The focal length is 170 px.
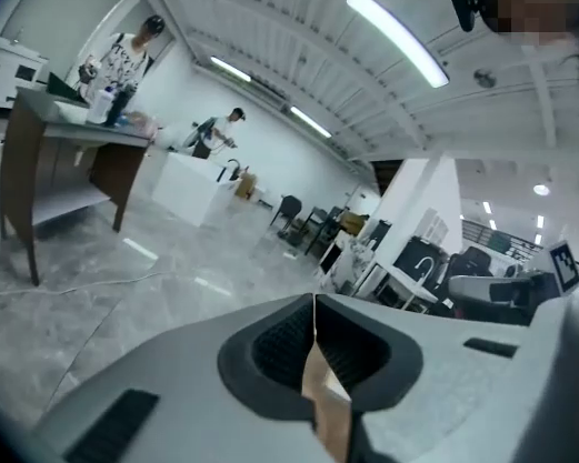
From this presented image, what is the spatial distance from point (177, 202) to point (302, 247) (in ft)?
7.593

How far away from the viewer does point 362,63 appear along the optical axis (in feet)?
4.624

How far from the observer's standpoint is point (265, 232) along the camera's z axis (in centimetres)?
295.2

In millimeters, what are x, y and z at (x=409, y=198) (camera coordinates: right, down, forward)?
(1657, -436, 1937)

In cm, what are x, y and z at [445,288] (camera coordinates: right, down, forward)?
(155.9, 63.4, 126.9)

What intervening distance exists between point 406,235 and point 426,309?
0.990m

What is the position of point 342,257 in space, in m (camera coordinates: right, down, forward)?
(0.680, 0.339, 2.082)

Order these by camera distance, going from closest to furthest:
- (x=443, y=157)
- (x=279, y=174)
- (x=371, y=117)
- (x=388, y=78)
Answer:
1. (x=388, y=78)
2. (x=443, y=157)
3. (x=371, y=117)
4. (x=279, y=174)

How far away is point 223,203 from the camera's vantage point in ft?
8.019

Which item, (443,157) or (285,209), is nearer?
(443,157)

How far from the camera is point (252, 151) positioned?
4205 millimetres

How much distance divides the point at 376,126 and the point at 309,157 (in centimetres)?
219.4

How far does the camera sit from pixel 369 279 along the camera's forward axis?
204.1 cm

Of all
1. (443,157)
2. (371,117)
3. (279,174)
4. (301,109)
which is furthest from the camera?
(279,174)

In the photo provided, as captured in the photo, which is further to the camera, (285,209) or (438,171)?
(285,209)

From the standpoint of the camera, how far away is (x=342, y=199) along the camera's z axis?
4.960m

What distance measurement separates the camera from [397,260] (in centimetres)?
199.8

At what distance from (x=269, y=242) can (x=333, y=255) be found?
101.3 cm

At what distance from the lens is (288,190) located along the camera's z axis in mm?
4697

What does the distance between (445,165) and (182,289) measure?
10.752ft

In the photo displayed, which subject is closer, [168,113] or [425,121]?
[425,121]

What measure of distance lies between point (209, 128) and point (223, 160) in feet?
6.233

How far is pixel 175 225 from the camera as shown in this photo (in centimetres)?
153.1
